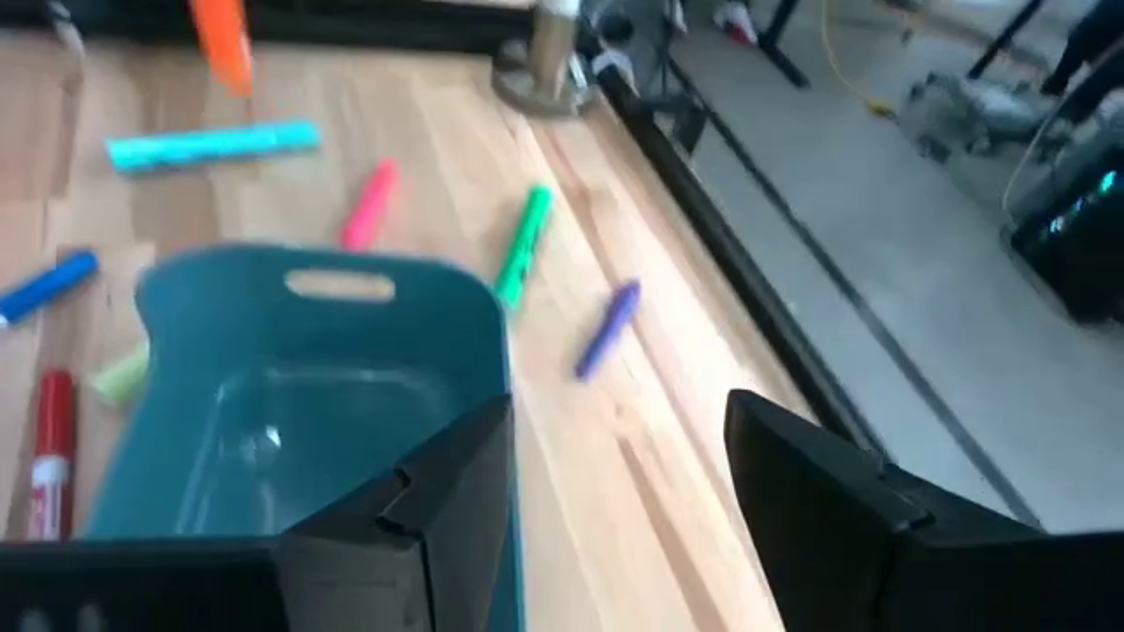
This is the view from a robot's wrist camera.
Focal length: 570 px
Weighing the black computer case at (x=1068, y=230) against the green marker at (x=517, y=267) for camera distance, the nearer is the green marker.
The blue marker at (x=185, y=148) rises 0.016 meters from the table.
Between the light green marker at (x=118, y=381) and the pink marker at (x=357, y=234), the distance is 0.149 meters.
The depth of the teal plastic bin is 0.286 meters.
